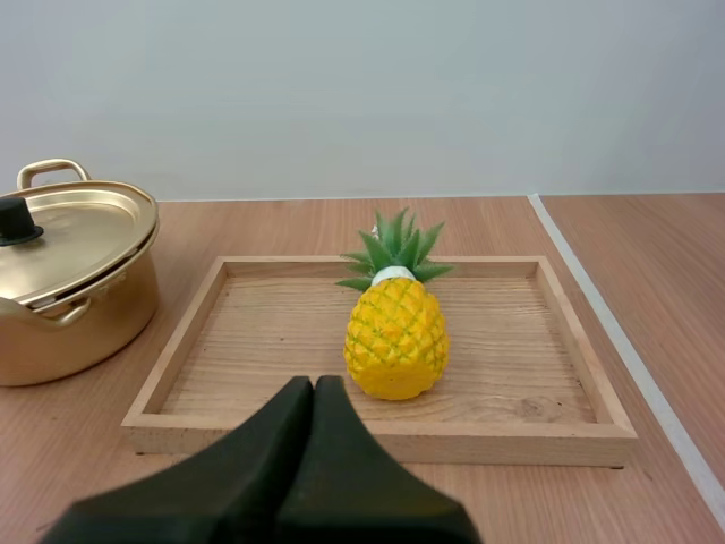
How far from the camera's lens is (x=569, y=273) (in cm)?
35.7

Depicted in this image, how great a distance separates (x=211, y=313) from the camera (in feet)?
1.049

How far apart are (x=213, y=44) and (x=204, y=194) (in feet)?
0.514

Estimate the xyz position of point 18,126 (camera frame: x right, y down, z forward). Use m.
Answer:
(-0.356, -0.154, 0.446)

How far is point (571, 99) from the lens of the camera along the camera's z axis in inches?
16.20

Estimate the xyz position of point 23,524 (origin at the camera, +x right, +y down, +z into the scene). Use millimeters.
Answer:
(-166, 120, 212)

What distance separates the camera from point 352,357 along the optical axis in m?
0.230

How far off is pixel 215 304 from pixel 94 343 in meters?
0.082

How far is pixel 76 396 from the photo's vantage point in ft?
0.899

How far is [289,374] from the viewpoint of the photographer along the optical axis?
0.889ft

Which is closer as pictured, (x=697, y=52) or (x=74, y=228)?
(x=74, y=228)

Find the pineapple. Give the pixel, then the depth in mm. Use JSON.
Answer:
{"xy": [395, 338], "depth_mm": 218}

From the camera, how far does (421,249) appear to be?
0.290 metres

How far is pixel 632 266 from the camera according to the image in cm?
36.2

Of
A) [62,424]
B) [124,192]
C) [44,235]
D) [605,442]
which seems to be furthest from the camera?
[124,192]

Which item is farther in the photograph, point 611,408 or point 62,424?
point 62,424

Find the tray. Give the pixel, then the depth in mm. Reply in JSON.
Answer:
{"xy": [476, 444], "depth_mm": 220}

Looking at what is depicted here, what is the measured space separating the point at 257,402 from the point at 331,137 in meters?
0.287

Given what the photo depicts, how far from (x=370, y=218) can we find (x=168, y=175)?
8.96 inches
